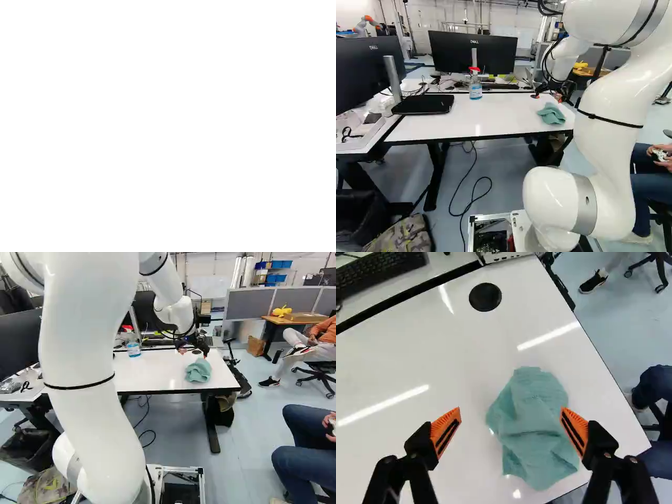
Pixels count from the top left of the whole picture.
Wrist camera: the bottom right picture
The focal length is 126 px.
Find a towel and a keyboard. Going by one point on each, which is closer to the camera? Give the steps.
Towel: at (533, 433), depth ≈ 22.3 cm
Keyboard: at (375, 275), depth ≈ 33.2 cm
Comparison: 22.3 < 33.2
Answer: towel
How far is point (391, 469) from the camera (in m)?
0.095
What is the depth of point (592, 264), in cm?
122.7
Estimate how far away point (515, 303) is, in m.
0.335
